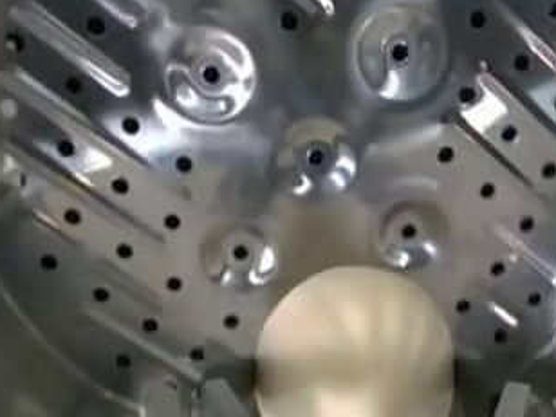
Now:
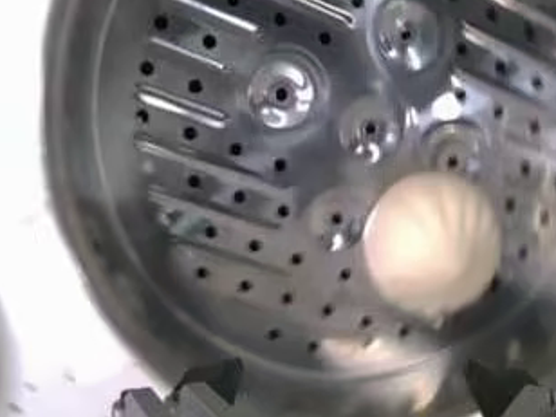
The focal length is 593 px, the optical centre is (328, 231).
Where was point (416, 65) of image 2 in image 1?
[398, 96]
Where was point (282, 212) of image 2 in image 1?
[170, 222]
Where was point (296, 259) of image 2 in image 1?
[174, 284]
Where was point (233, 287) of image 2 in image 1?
[85, 293]
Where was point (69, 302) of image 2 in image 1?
out of view
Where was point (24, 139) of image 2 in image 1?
out of view
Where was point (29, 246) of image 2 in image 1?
out of view
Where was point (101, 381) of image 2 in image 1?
out of view
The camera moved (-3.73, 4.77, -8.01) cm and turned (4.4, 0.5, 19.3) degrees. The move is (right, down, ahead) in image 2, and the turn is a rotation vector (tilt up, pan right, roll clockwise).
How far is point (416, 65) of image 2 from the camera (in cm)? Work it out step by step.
Match in image 1: (398, 96)
Lens distortion: small
With the camera's turn undone = (398, 96) rotated by (-4.4, -0.5, -19.3) degrees = (352, 128)
Disparity in x = 352 - 416 = -64 px
Pixels from centre = 352 - 328 = 24 px
Depth = (focal length * move right - pixels from centre * move ahead) / disparity = (593 * (-3.73) - 24 * (-8.01)) / (-64) = (-2211.89 - (-192.24)) / (-64) = -2019.65 / (-64) = 31.6 cm
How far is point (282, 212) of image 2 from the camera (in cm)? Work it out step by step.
Match in image 1: (170, 222)
Lens distortion: small
With the camera's turn undone = (170, 222) rotated by (-4.4, -0.5, -19.3) degrees = (177, 321)
Disparity in y = 321 - 212 = 109 px
Pixels from centre = 321 - 231 = 90 px
Depth = (focal length * move down - pixels from centre * move ahead) / disparity = (593 * 4.77 - 90 * (-8.01)) / 109 = (2828.61 - (-720.9)) / 109 = 3549.51 / 109 = 32.6 cm
